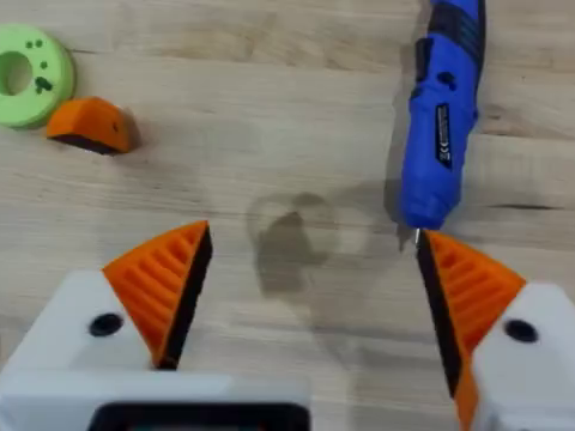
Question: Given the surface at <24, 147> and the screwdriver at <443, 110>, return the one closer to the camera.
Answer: The screwdriver at <443, 110>

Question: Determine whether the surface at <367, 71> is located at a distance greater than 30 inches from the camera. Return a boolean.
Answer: False

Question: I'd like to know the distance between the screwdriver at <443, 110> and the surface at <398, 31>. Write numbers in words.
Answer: Four inches

